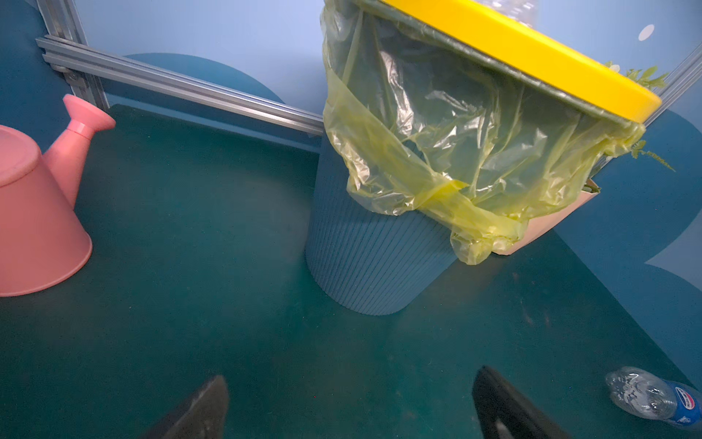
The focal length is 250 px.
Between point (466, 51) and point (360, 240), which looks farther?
point (360, 240)

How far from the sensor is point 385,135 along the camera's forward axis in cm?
16.4

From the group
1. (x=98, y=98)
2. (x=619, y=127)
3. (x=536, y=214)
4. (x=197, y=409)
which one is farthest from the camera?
(x=98, y=98)

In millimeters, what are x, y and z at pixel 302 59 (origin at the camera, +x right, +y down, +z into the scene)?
(-82, -316, 458)

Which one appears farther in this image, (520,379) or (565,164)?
(520,379)

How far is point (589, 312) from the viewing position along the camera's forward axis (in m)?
0.516

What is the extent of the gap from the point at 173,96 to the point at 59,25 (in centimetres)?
15.0

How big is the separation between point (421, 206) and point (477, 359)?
276 millimetres

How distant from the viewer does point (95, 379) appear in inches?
8.55

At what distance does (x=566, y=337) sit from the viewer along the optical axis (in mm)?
443

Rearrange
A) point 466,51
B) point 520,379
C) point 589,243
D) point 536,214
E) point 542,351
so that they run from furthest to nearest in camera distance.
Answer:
point 589,243 > point 542,351 > point 520,379 > point 536,214 > point 466,51

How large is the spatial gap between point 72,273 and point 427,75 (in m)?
0.378

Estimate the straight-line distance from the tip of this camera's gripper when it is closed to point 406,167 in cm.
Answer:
12.8

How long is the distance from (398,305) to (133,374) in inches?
11.59

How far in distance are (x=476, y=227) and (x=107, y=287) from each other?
0.367 meters

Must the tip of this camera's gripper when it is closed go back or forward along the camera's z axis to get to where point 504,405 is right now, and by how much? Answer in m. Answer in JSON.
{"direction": "back", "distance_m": 0.021}

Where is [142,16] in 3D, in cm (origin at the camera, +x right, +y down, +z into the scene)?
(-32.9, -34.1, 39.8)

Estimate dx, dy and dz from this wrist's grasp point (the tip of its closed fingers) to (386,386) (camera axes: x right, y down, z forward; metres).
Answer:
(0.048, 0.109, 0.197)

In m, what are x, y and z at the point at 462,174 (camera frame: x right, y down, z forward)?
(0.077, -0.041, 0.162)

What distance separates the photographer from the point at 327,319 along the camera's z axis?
32.2 cm

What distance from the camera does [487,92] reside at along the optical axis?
5.37 inches

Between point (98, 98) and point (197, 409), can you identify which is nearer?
point (197, 409)

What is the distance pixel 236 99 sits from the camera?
45.2 centimetres

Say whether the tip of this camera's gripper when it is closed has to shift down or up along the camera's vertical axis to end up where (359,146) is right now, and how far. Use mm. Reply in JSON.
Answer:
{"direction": "up", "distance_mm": 117}

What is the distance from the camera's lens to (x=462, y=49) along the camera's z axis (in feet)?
0.399

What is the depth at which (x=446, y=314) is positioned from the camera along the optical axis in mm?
389

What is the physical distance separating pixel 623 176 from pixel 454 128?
79.1cm
